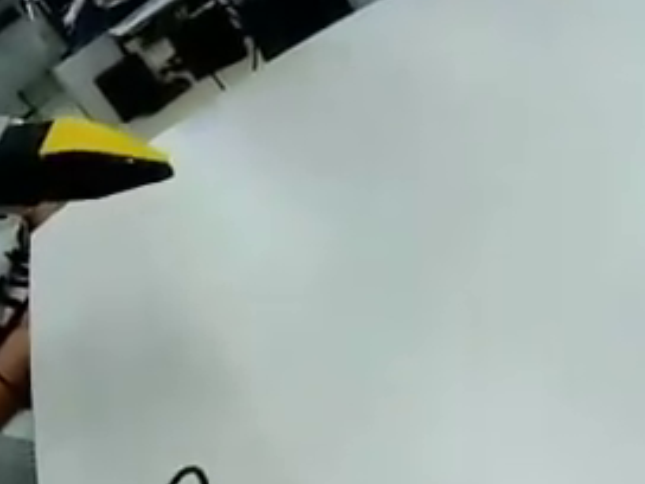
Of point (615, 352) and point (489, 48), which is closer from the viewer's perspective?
point (615, 352)

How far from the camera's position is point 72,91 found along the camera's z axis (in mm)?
3295

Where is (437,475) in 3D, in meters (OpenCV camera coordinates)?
(0.035, 0.062, 0.126)

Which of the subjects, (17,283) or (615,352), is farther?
(17,283)

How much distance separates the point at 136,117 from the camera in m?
3.496

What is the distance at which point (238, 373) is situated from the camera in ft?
0.606

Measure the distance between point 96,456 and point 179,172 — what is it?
0.237m

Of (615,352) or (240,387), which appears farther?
(240,387)

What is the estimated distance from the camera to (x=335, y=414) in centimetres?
15.5

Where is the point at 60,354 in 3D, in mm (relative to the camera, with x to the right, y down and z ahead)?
(-143, 61, 245)

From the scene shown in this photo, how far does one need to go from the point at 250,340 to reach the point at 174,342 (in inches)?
1.63

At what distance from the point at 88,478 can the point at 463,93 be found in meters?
0.278

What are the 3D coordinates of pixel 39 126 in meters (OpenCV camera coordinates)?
(-0.102, -0.046, 0.163)

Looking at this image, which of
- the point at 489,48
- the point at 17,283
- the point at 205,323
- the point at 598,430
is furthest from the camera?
the point at 17,283

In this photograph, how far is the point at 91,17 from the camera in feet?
10.563

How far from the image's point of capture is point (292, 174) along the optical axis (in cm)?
28.8

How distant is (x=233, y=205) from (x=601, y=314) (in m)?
0.207

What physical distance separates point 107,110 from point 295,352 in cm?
374.4

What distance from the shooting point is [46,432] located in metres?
0.198

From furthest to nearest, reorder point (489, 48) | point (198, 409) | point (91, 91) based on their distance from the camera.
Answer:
point (91, 91), point (489, 48), point (198, 409)

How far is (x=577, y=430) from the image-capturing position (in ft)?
0.393

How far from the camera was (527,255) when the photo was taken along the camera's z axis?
0.575 ft

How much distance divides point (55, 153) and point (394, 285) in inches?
5.19
